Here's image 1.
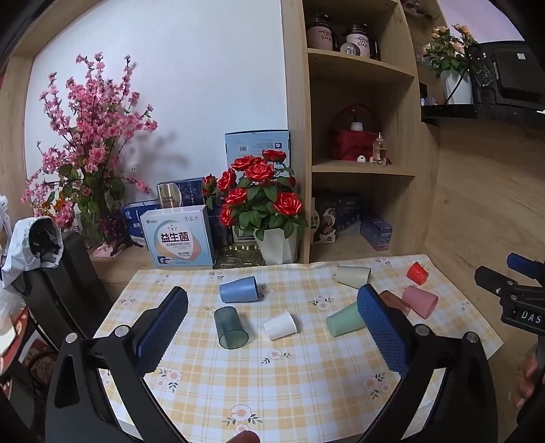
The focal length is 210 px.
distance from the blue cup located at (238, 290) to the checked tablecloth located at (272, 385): 278 millimetres
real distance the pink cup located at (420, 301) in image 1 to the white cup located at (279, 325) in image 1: 395 millimetres
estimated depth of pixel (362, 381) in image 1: 318 millimetres
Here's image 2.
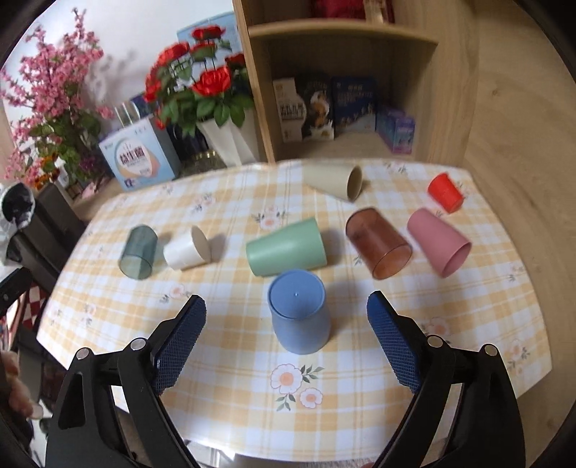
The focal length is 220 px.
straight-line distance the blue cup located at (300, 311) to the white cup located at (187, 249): 223 millimetres
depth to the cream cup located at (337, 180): 387 millimetres
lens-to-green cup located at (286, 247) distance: 294 millimetres
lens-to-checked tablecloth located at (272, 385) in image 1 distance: 338 millimetres
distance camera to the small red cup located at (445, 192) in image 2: 347 millimetres
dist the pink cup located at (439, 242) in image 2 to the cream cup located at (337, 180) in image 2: 210 millimetres
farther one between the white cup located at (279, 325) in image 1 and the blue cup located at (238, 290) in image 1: the blue cup
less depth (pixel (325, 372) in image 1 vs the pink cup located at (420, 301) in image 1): pixel (325, 372) in image 1
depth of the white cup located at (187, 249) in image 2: 327 millimetres
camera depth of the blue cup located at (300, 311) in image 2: 185 millimetres
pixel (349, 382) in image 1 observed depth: 322 millimetres
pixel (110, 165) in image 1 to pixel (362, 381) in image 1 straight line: 1213 millimetres
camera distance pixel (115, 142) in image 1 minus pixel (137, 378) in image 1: 770 millimetres
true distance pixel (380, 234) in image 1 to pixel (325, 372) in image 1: 638 millimetres
